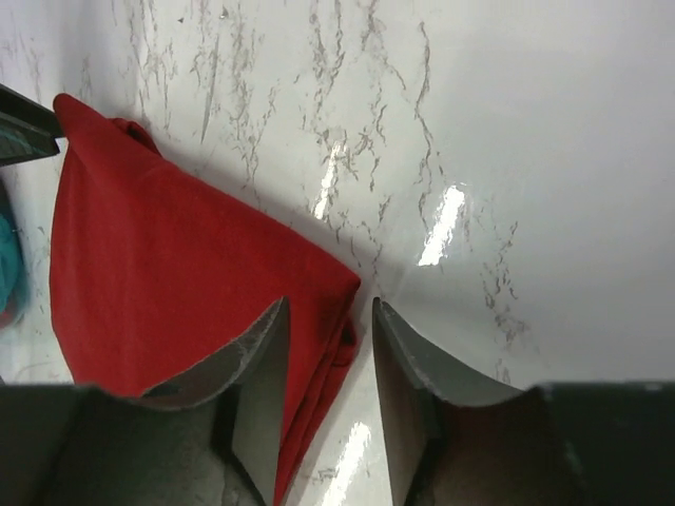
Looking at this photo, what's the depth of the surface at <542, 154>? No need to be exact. I'd estimate 117 mm.
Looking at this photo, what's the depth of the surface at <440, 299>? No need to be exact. I'd estimate 144 mm.
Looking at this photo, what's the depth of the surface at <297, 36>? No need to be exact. I'd estimate 168 mm.
